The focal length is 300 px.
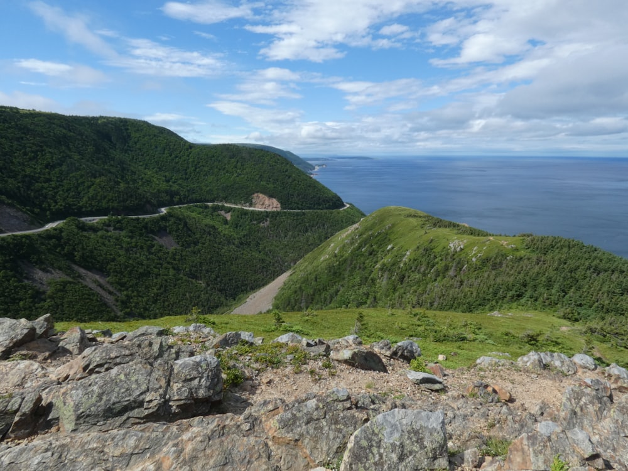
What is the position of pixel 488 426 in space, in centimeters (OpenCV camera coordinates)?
(719, 786, 1245)

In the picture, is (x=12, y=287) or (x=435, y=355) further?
(x=12, y=287)

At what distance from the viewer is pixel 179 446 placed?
873 centimetres

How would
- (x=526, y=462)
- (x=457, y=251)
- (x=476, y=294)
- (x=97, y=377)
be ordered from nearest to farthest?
(x=526, y=462)
(x=97, y=377)
(x=476, y=294)
(x=457, y=251)

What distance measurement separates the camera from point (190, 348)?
16.9m

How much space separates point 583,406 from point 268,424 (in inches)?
527

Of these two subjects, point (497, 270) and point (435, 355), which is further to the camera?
point (497, 270)

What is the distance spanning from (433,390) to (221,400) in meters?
10.9

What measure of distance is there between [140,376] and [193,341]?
29.1 ft

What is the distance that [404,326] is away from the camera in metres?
31.6

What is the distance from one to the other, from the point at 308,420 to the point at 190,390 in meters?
4.38

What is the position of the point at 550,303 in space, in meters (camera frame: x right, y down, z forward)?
(33.68, 9.71, 43.00)

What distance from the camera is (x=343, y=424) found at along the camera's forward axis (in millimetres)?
10109

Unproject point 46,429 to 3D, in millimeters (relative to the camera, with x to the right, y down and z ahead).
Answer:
(-8464, 6123, 9539)

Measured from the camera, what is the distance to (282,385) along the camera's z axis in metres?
15.0

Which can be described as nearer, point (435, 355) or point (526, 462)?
point (526, 462)

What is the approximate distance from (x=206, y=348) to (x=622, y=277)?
2206 inches

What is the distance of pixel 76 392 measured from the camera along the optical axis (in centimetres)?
990

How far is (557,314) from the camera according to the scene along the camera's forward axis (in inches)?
1588

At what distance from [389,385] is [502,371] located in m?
9.29

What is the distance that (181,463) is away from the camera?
328 inches

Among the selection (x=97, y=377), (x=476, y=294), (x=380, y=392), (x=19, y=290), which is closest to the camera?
(x=97, y=377)

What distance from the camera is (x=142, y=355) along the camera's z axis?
1282cm
